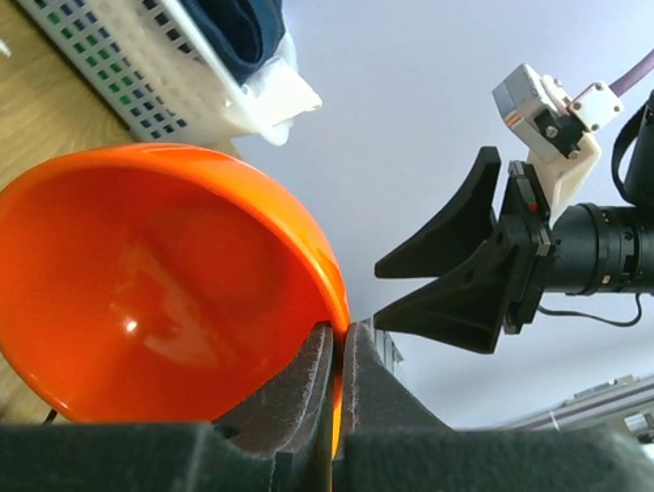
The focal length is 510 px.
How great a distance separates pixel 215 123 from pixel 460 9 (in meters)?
0.32

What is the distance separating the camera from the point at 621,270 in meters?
0.30

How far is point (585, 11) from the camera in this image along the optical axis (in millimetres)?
532

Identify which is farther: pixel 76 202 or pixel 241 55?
pixel 241 55

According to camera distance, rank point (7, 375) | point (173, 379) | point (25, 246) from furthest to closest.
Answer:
point (7, 375) → point (173, 379) → point (25, 246)

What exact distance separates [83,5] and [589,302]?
68.9 cm

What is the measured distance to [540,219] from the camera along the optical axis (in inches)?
11.07

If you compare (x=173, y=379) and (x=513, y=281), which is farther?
(x=513, y=281)

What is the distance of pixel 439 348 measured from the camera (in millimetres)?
781

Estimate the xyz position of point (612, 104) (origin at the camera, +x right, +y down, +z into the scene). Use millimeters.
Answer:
(135, -67, 235)

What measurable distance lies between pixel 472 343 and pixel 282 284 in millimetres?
196

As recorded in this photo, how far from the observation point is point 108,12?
1.100 feet

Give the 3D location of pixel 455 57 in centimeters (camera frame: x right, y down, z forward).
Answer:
(14.3, -21.0, 57.0)

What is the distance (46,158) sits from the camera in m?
0.32

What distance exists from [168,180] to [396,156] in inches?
19.68

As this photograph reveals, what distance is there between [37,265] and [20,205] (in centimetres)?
2.5

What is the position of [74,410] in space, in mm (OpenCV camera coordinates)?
(-79, 51, 164)

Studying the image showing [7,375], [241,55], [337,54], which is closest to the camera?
[7,375]

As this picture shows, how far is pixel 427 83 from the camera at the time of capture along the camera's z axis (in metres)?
0.59

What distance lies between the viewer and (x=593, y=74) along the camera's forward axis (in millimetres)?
561

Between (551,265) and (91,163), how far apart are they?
247 mm

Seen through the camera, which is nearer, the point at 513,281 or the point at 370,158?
the point at 513,281

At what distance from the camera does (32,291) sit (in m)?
0.16
